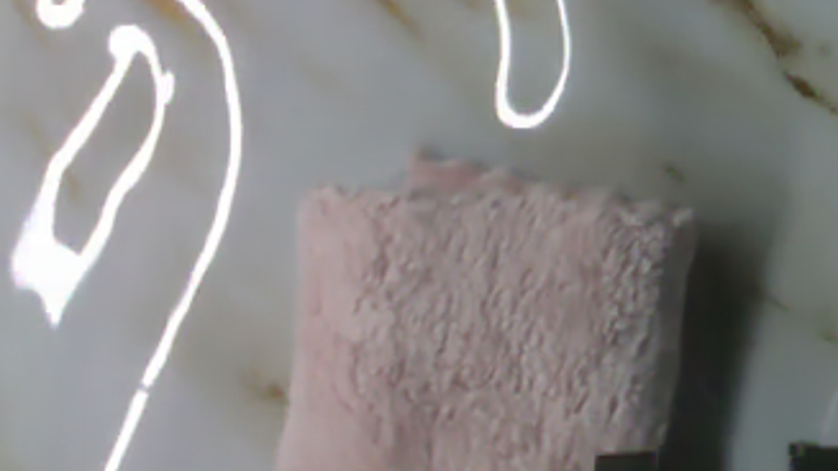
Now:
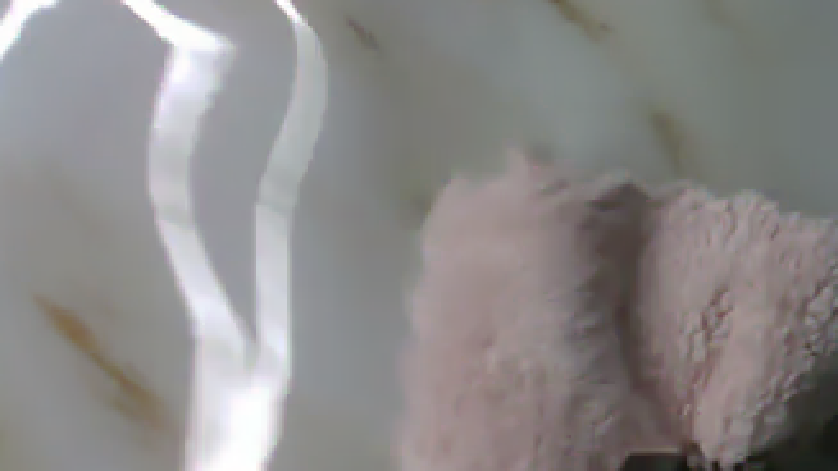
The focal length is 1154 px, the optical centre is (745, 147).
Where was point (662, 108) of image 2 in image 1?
out of view
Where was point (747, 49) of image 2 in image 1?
out of view
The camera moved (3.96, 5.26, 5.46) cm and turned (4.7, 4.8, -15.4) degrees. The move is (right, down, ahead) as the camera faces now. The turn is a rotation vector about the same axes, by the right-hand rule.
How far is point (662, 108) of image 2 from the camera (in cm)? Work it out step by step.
Match in image 1: out of view, so can't triangulate
Depth ≈ 28.6 cm
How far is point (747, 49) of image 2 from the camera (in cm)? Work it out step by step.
Match in image 1: out of view, so can't triangulate
Depth ≈ 28.8 cm
